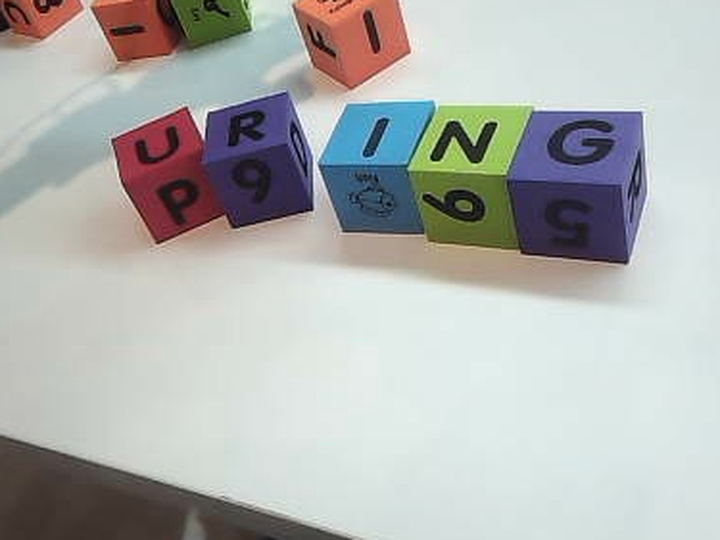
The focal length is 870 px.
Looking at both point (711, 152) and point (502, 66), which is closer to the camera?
point (711, 152)

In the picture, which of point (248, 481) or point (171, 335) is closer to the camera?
point (248, 481)

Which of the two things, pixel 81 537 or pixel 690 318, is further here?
pixel 81 537

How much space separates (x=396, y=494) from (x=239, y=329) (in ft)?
0.43

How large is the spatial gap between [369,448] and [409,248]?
4.72 inches

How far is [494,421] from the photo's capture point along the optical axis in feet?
1.25

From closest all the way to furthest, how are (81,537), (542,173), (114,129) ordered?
(542,173) < (114,129) < (81,537)

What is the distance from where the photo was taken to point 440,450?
0.38 meters

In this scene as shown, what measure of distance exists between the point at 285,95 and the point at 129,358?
17.5 centimetres

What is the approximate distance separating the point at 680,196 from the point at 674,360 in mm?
99

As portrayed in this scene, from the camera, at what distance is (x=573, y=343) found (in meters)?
0.40

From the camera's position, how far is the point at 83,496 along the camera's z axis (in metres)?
1.34

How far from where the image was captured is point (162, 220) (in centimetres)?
51.1

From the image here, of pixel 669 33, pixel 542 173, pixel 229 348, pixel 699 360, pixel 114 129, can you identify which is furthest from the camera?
pixel 114 129

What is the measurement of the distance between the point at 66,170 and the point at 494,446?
38.1 centimetres

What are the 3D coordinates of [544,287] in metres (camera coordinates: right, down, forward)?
(0.087, 0.008, 0.423)

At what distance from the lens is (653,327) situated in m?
0.39

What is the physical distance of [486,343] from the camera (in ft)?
1.34

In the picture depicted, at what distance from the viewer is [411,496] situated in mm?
365

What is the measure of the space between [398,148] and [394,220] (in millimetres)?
42

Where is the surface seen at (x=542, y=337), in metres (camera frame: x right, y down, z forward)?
(0.082, 0.030, 0.404)

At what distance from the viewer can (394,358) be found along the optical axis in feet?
1.36

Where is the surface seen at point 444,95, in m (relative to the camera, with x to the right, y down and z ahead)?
(0.053, -0.110, 0.549)
